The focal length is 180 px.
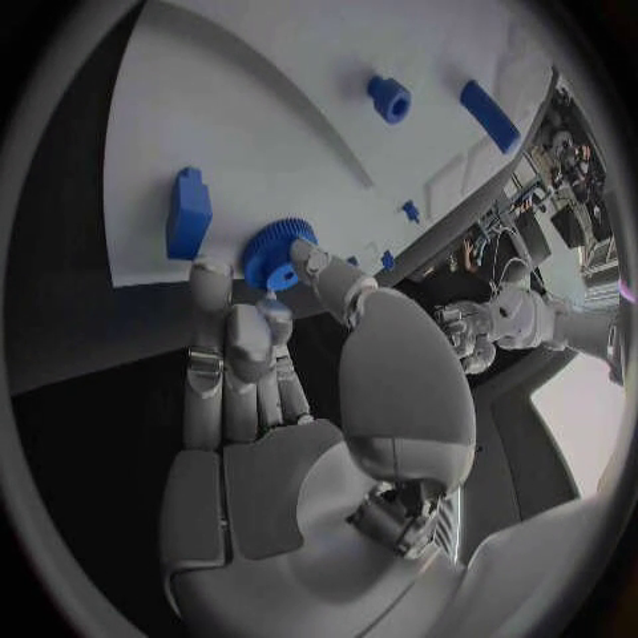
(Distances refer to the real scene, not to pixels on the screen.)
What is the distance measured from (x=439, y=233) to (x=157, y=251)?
0.499 m

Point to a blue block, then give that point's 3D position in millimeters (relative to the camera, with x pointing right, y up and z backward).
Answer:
[190, 214], at (-41, 27, -47)

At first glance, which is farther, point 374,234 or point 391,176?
point 374,234

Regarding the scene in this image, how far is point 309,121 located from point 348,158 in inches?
1.43

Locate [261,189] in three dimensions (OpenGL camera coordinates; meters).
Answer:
(-0.028, 0.055, -0.083)

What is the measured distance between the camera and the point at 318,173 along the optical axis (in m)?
0.091

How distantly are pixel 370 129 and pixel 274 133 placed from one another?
0.049 m

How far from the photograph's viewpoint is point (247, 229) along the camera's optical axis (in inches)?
4.00

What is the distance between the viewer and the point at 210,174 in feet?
0.200

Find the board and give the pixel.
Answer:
[239,108]

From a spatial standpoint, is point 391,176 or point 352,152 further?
point 391,176

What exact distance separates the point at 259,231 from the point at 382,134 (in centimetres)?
8.9

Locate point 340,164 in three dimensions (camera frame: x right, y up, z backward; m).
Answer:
(0.016, 0.074, -0.091)

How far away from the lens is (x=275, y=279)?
0.412 feet

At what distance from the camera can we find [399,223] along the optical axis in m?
0.204

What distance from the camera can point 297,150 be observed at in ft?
0.239

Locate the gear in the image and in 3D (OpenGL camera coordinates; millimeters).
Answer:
(273, 254), at (-27, 33, -112)

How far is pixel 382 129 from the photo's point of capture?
0.074 metres

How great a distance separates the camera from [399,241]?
0.259 meters
